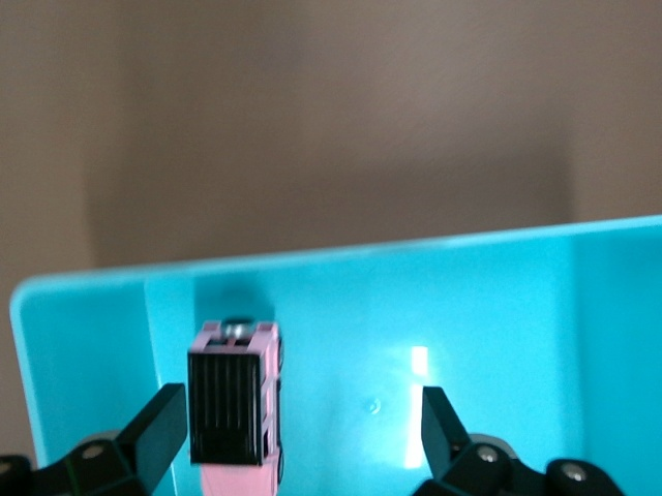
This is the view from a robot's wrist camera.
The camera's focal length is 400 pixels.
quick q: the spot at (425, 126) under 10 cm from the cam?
No.
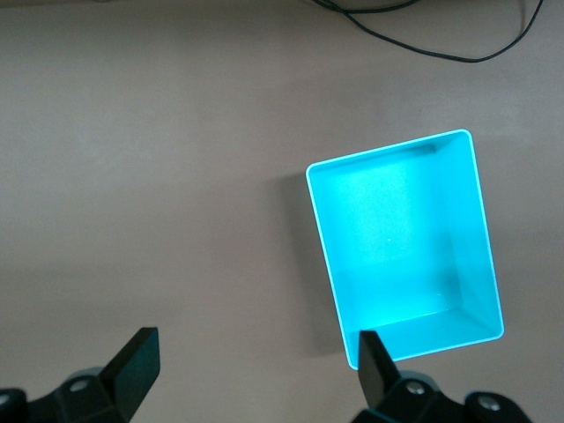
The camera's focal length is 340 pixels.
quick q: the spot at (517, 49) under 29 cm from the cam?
No.
